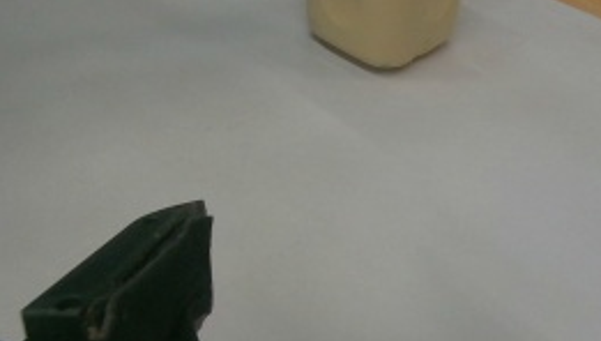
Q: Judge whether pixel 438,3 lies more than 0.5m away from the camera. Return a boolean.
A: false
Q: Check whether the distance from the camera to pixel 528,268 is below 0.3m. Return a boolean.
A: true
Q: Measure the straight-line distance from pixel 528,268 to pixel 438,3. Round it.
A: Roughly 0.17m in a straight line.
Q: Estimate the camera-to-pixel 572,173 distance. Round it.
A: That's 0.25m.
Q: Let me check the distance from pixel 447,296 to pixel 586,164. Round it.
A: Somewhere around 0.12m.
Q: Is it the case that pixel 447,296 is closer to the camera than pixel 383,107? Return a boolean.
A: true
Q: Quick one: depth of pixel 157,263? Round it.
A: The camera is 0.08m from pixel 157,263.
